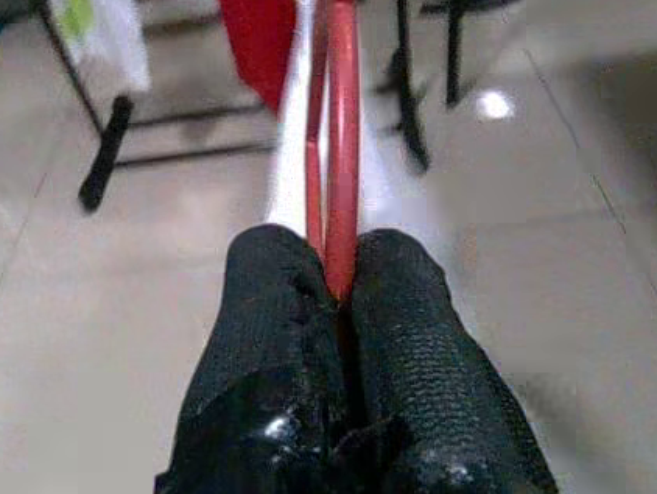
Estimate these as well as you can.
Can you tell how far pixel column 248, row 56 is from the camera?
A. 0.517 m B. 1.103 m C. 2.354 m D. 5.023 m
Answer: B.
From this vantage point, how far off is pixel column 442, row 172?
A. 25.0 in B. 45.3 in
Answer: B.
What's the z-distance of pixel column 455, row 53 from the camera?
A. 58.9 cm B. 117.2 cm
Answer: B.
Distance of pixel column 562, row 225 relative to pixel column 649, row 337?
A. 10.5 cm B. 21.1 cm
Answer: B.
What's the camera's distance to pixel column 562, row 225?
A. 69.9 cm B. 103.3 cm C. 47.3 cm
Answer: B.
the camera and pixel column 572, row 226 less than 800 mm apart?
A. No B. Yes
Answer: A.
